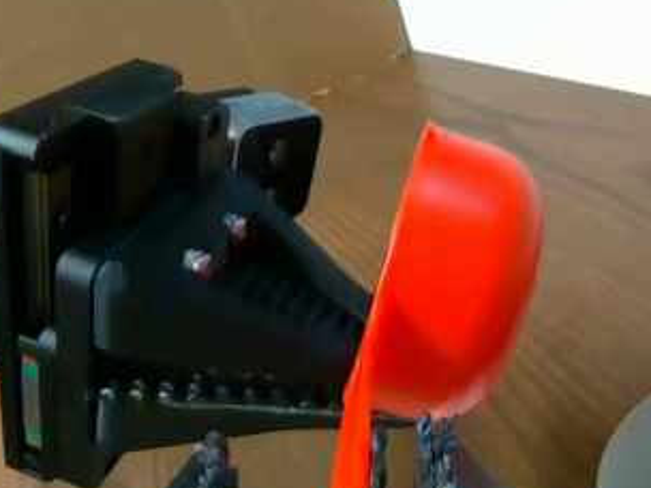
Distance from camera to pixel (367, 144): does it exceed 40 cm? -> yes
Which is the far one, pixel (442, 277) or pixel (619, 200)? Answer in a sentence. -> Comparing pixel (619, 200) and pixel (442, 277), the more distant object is pixel (619, 200).
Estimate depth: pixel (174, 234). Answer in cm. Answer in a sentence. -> The depth of pixel (174, 234) is 15.7 cm.
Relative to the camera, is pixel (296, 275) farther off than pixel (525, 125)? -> no
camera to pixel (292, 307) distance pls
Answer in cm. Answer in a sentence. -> Pixel (292, 307) is at a depth of 16.6 cm.
